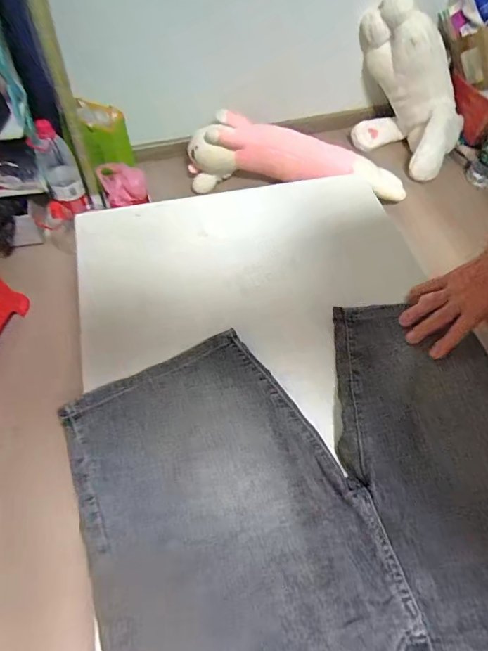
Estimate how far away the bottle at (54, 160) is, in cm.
101.0
